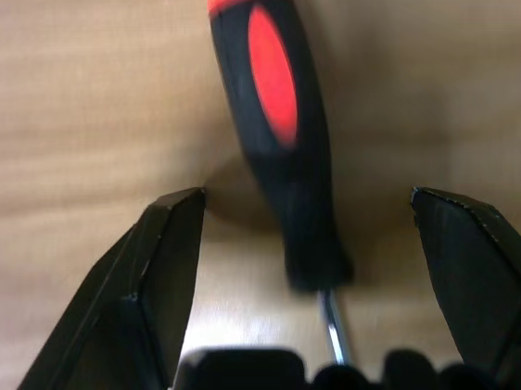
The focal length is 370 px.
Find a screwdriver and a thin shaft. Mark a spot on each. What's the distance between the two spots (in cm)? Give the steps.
Screwdriver: at (263, 52), depth ≈ 9.0 cm
Thin shaft: at (335, 330), depth ≈ 10.4 cm
Difference in the image plane ≈ 7.8 cm
Depth difference = 10.4 − 9.0 = 1.4 cm
Distance = √(difference in the image plane² + depth difference²) = √(7.8² + 1.4²) = 7.9 cm
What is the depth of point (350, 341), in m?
0.10
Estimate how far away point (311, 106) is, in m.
0.09
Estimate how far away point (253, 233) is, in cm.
10.8
